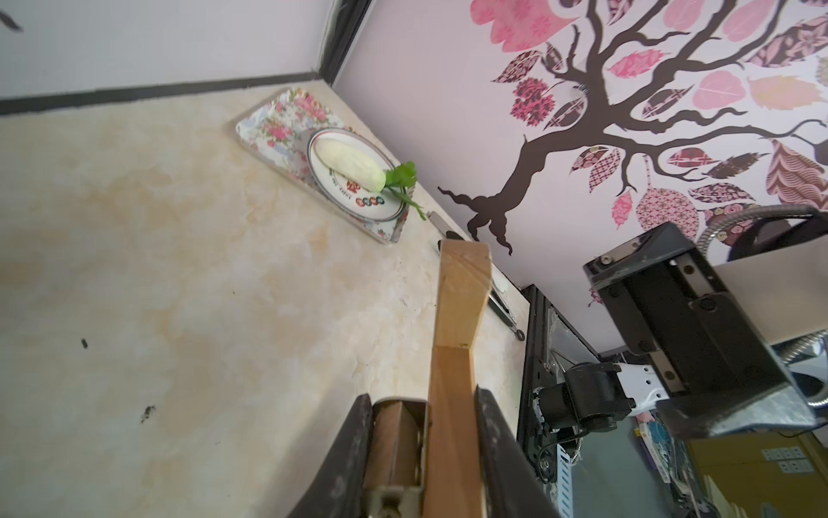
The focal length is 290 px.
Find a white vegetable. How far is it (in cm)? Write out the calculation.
Pixel: (349, 163)
Edge pixels: (317, 142), (385, 184)
Apparent span = √((385 - 317)² + (184 - 142)²) = 80 px
Real span ≈ 13.3 cm
Depth = focal length × real span / apparent span = 290 × 13.3 / 80 = 48.2 cm
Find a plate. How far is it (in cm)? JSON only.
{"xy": [381, 210], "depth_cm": 54.2}
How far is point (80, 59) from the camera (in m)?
0.34
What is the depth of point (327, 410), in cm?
32.3
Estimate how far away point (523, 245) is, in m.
0.77
